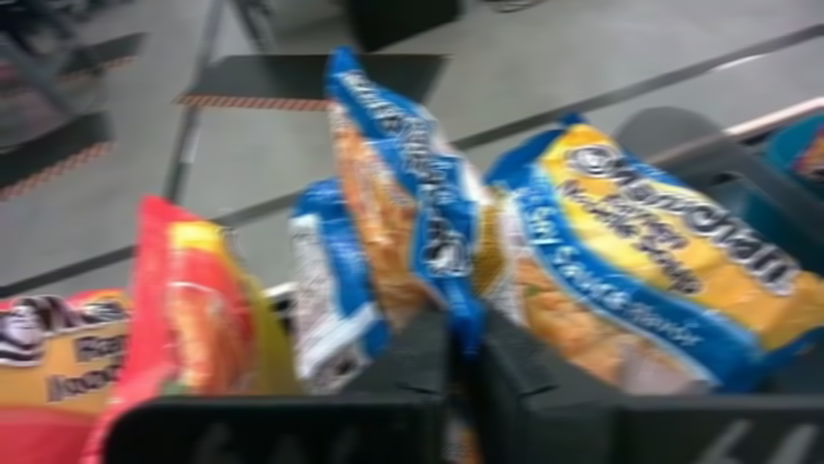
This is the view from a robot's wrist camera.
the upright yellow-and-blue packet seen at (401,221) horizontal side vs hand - Left
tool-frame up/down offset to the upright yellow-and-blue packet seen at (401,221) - Up 2 centimeters
